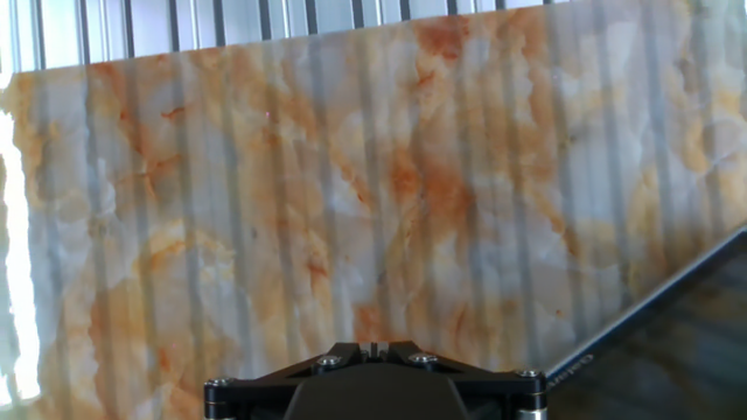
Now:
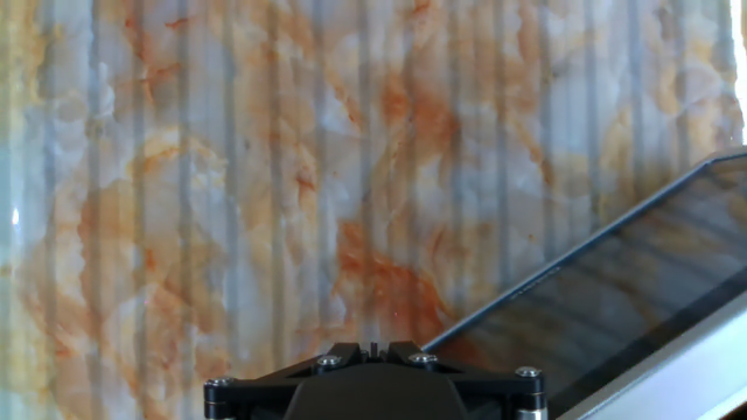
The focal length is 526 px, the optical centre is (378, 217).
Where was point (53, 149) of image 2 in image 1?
[57, 252]
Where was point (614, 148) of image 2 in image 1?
[641, 212]
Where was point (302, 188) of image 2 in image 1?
[314, 274]
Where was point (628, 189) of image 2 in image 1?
[659, 255]
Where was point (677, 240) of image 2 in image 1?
[715, 306]
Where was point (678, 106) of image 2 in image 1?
[707, 163]
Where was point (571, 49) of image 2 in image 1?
[588, 110]
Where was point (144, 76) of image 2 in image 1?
[143, 170]
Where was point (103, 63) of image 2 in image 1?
[101, 159]
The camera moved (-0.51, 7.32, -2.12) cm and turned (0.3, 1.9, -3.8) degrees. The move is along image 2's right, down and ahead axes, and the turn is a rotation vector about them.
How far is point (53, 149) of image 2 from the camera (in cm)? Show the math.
Match in image 1: (57, 252)
Lens distortion: small
With the camera's turn undone = (57, 252) rotated by (-0.3, -1.9, 3.8) degrees = (31, 233)
Shift in y = 233 - 149 = 84 px
Pixels from centre = 233 - 217 = 16 px
Depth = (focal length × move down - pixels from centre × move ahead) / shift = (526 × 7.32 - 16 × (-2.12)) / 84 = (3850.32 - (-33.92)) / 84 = 3884.24 / 84 = 46.2 cm
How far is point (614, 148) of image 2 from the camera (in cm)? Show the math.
Match in image 1: (641, 212)
Lens distortion: small
With the camera's turn undone = (641, 212) rotated by (-0.3, -1.9, 3.8) degrees = (619, 231)
Shift in y = 231 - 148 = 83 px
Pixels from centre = 231 - 217 = 14 px
Depth = (focal length × move down - pixels from centre × move ahead) / shift = (526 × 7.32 - 14 × (-2.12)) / 83 = (3850.32 - (-29.68)) / 83 = 3880 / 83 = 46.7 cm
